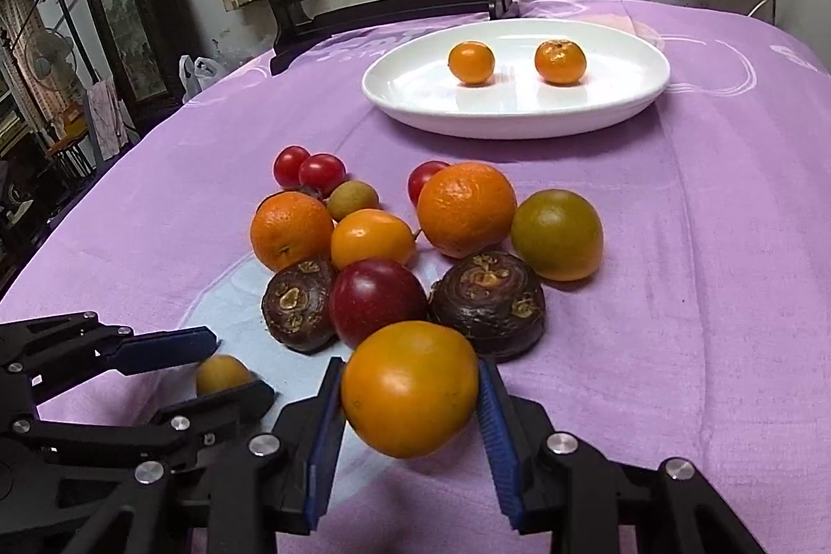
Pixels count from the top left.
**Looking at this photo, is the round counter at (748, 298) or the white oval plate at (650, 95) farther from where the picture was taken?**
The white oval plate, I'd say.

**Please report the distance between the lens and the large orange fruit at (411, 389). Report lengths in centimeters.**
The depth is 9.6 cm.

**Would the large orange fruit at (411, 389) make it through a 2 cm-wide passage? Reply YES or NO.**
NO.

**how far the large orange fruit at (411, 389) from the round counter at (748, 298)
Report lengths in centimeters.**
Looks like 15.1 cm.

